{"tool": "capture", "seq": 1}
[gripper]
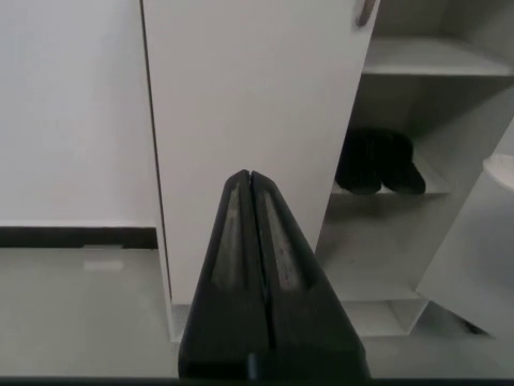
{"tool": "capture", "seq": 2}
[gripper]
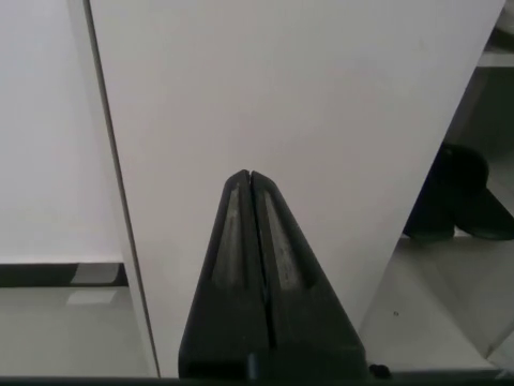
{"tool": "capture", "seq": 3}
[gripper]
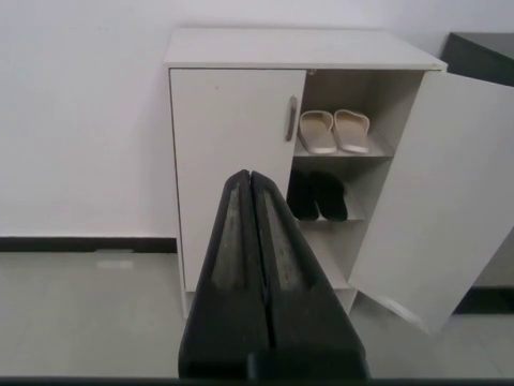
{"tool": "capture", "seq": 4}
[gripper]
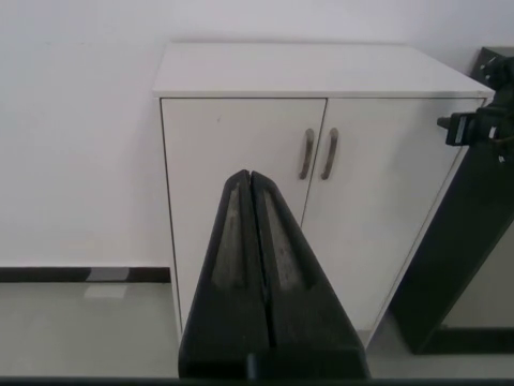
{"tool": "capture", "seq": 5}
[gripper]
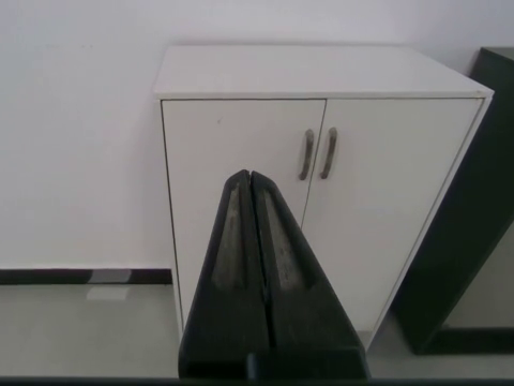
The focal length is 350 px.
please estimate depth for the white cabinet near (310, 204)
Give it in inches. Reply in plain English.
From the lens, the white cabinet near (310, 204) is about 27.0 in away.
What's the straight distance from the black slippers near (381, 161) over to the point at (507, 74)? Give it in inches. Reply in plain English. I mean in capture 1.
A string stretched from the black slippers near (381, 161) to the point at (507, 74) would measure 8.5 in.
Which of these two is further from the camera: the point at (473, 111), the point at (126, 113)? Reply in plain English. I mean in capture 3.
In terms of distance to the camera, between the point at (473, 111) and the point at (126, 113) the larger belongs to the point at (126, 113).
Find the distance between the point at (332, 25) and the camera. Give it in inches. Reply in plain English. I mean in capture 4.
Seen from the camera, the point at (332, 25) lies at a depth of 28.9 in.
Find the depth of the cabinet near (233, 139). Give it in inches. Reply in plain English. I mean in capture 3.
Along the camera's viewing axis, the cabinet near (233, 139) is 28.8 in out.
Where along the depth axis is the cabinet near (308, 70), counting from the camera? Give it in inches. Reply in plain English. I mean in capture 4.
The photo places the cabinet near (308, 70) at a depth of 24.0 in.
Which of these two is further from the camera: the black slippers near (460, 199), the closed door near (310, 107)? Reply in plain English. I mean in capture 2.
When the black slippers near (460, 199) and the closed door near (310, 107) are compared by camera distance, the farther is the black slippers.
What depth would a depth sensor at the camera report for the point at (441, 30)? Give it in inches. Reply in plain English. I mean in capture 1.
Judging by eye, the point at (441, 30) is 26.1 in from the camera.
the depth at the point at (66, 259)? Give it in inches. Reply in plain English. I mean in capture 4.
The range from the camera to the point at (66, 259) is 41.2 in.
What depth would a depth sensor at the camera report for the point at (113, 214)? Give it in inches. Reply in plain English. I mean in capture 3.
Relative to the camera, the point at (113, 214) sits at a depth of 44.7 in.
